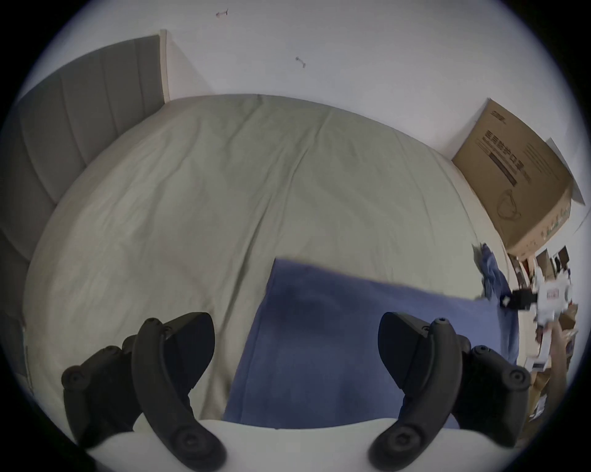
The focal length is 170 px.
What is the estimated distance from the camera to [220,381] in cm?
10.5

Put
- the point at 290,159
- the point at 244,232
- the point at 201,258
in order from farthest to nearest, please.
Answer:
1. the point at 290,159
2. the point at 244,232
3. the point at 201,258

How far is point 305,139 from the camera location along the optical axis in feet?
1.114

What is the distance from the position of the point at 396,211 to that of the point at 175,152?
1.358ft

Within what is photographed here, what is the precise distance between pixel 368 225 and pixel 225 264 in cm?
18.9

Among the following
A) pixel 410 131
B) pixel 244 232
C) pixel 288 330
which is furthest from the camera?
pixel 410 131

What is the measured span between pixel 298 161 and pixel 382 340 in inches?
11.17

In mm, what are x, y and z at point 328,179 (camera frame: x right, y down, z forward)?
(53, -92, 271)

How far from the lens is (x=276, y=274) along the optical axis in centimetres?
16.8

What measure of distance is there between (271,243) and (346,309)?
104 millimetres

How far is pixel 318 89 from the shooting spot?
532 mm

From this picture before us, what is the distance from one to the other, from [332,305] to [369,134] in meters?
0.517

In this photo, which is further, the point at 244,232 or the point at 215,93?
the point at 215,93

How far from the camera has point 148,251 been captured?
0.153 meters

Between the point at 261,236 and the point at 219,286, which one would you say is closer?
the point at 219,286

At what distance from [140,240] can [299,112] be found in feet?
1.725

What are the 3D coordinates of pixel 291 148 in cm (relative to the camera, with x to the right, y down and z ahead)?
(-0.8, -17.0, 30.8)

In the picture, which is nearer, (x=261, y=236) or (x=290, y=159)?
(x=261, y=236)

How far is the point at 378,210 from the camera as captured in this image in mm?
253

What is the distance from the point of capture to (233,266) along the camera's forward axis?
16.6cm

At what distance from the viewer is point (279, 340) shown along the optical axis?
0.443 ft

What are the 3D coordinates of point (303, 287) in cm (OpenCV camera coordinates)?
(0.8, 4.9, 16.6)

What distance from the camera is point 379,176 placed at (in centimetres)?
31.4
